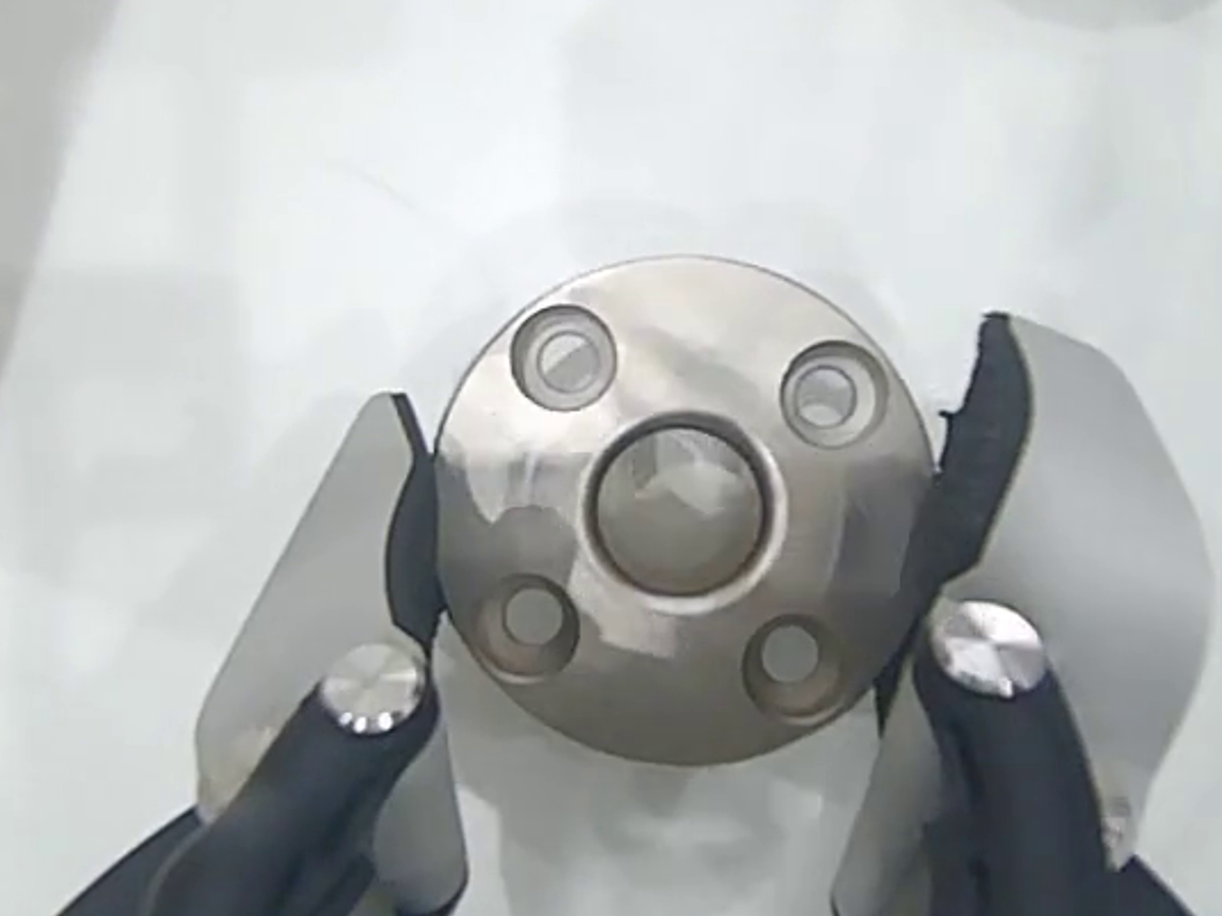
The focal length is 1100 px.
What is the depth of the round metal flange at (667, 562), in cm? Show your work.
Real size ≈ 5.3 cm
Edges: (637, 760), (715, 261)
Size in the image = √((715 − 637)² + (760 − 261)²) = 505 px
Depth = focal length × real size ÷ size in the image = 1100 × 5.3 ÷ 505 = 11.5 cm
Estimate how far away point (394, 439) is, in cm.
11.4
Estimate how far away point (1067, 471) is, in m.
0.097
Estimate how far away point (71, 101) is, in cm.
15.1
